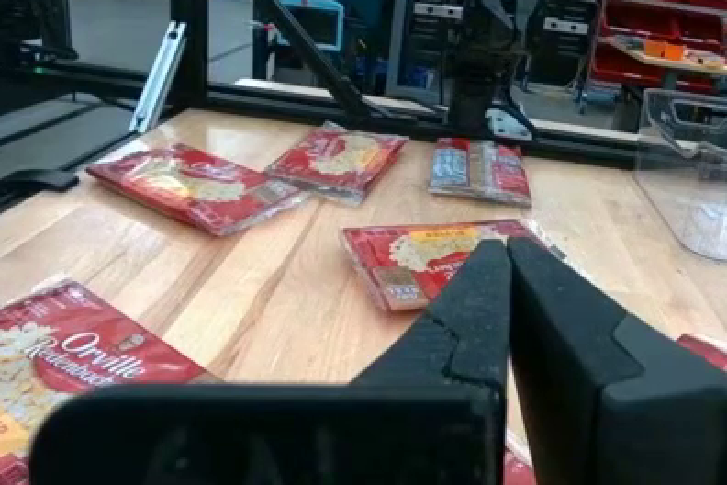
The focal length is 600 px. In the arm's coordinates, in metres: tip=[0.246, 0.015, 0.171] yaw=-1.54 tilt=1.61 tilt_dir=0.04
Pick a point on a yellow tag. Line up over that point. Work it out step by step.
Yellow tag: pixel (2, 432)
Spot straight below the gripper: below the image
Offset right in the image ~ -0.183 m
Offset up in the image ~ 0.106 m
Image right, in the arm's axes = (cos(yaw), sin(yaw)) = (cos(-1.54), sin(-1.54)) = (0.031, -1.000)
Image up, in the arm's axes = (-sin(yaw), cos(yaw)) = (1.000, 0.031)
Move = offset right * image right + offset up * image up = -0.183 * (0.031, -1.000) + 0.106 * (1.000, 0.031) = (0.100, 0.186) m
Goal = tip + move = (0.246, 0.015) + (0.100, 0.186) = (0.346, 0.201) m
Distance to move = sqrt(0.100**2 + 0.186**2) = 0.211 m
Lined up before moving (within 0.02 m)? 0.211 >= 0.02, so no
